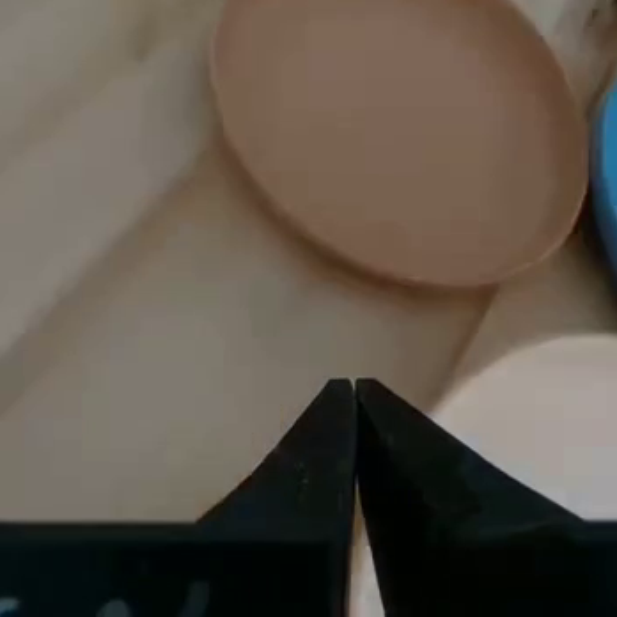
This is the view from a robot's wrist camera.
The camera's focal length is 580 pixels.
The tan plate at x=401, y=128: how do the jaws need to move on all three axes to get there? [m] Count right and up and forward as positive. [0.033, 0.038, 0.173]
